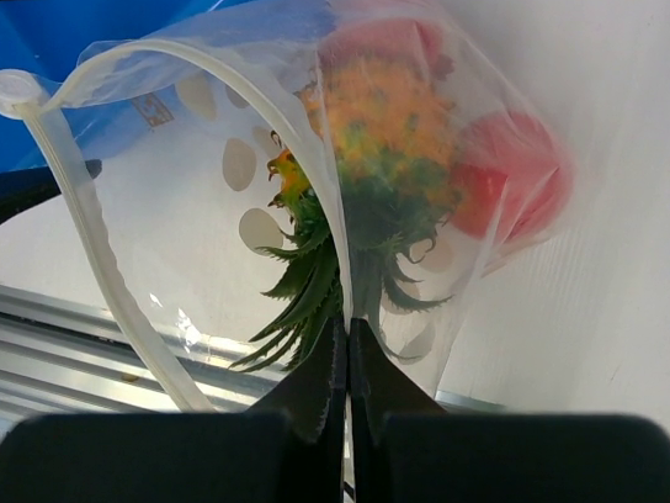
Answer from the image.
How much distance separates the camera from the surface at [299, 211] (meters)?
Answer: 0.233 m
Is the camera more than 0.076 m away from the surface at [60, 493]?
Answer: no
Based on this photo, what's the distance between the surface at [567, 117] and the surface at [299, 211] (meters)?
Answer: 0.215 m
